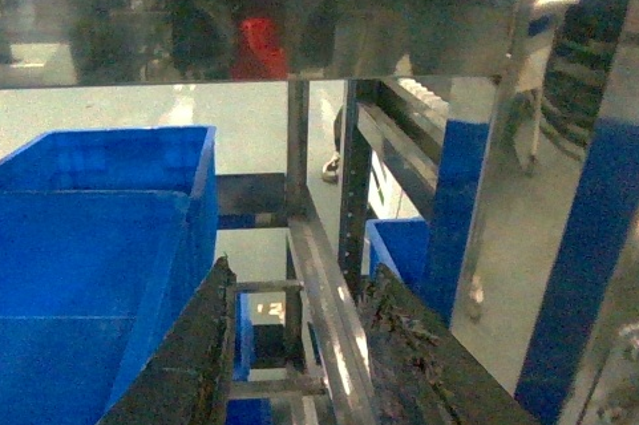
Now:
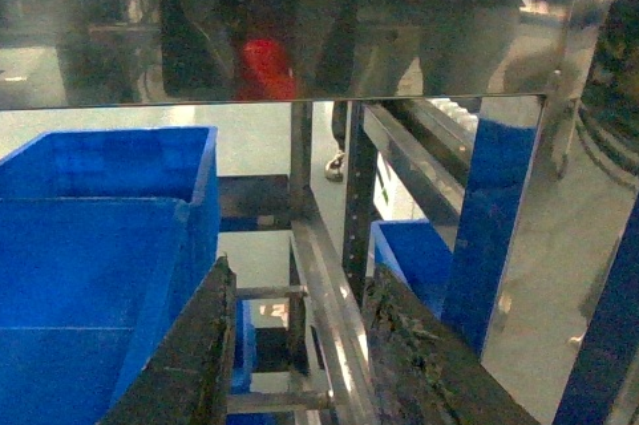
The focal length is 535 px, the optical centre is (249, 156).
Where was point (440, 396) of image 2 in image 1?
on the gripper
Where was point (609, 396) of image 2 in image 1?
[574, 362]
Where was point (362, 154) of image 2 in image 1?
[356, 152]
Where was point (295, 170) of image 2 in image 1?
[292, 169]
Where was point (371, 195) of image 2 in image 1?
[366, 194]
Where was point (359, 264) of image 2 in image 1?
[354, 261]
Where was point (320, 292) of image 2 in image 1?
[317, 289]
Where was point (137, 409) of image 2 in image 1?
on the gripper
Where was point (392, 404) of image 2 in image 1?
on the gripper
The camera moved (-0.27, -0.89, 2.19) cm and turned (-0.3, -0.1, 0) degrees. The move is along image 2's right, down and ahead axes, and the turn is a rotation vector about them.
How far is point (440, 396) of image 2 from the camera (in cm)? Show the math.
Same point in image 1: it moves with the camera, so can't triangulate
Depth by eye ≈ 6.8 cm
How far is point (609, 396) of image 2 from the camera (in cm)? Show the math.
Same point in image 1: (574, 362)
Lens distortion: small
With the camera's turn undone = (574, 362) rotated by (0.3, 0.1, 0) degrees = (575, 359)
Shift in y = 359 - 396 = -37 px
Pixels from centre = 359 - 156 = 203 px
Depth = (focal length × move down - pixels from centre × move ahead) / shift = (535 × (-0.89) - 203 × 2.19) / (-37) = (-476.15 - 444.57) / (-37) = -920.72 / (-37) = 24.9 cm
